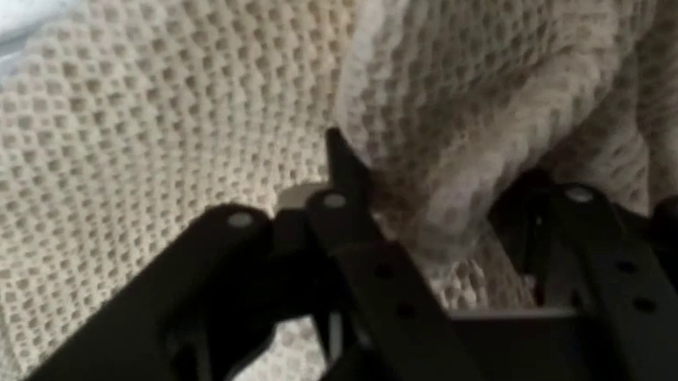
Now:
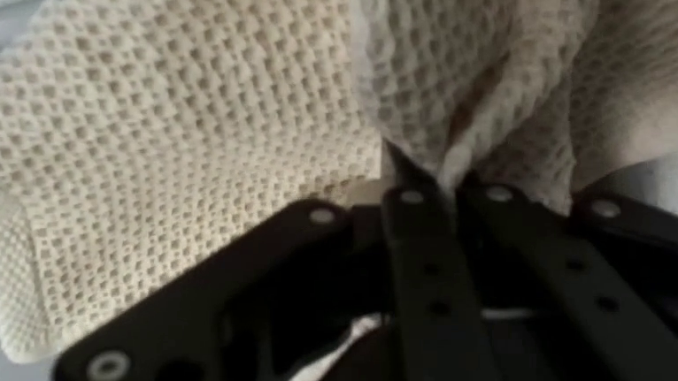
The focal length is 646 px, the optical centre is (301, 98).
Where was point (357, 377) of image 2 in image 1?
on the gripper
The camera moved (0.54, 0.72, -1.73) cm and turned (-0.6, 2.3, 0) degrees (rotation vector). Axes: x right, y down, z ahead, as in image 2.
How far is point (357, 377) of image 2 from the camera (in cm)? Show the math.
In image 1: it moves with the camera, so can't triangulate
Depth: about 8.5 cm
